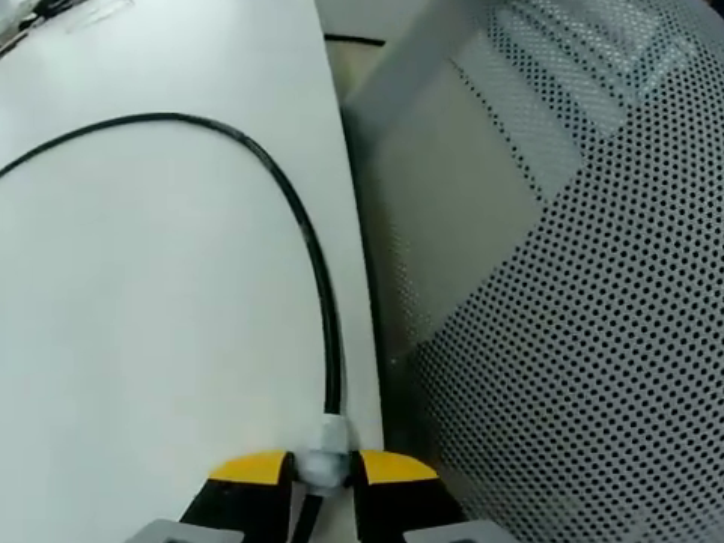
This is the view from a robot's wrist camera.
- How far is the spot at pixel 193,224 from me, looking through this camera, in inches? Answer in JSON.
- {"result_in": 5.8}
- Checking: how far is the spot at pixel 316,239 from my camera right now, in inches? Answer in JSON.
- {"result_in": 6.1}
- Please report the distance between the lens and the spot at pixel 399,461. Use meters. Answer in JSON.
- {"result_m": 0.090}
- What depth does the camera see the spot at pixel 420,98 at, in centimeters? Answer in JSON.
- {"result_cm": 17.6}
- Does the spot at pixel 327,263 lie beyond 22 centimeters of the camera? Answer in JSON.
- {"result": false}
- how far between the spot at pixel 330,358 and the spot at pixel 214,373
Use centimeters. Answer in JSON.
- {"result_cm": 5.0}
